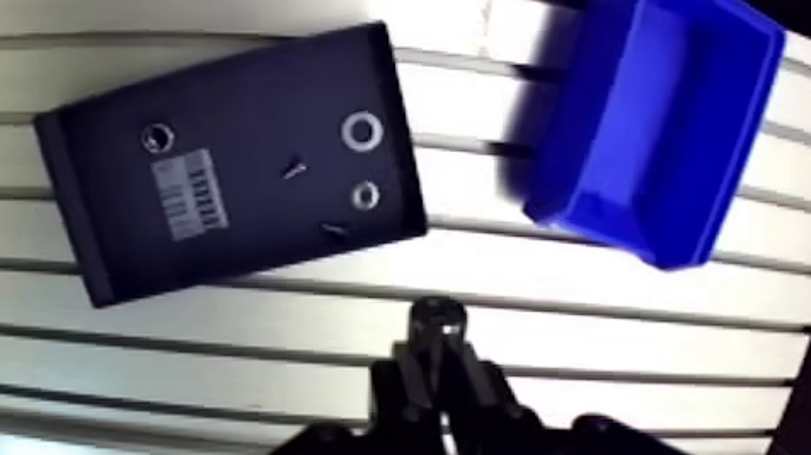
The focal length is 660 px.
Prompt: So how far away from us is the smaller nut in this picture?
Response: 0.389 metres.

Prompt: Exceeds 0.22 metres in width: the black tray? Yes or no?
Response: No.

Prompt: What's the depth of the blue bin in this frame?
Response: 0.327 metres.

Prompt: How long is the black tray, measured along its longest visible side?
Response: 0.209 metres.

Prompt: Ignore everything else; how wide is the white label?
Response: 0.038 metres.

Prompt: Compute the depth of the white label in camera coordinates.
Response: 0.388 metres.

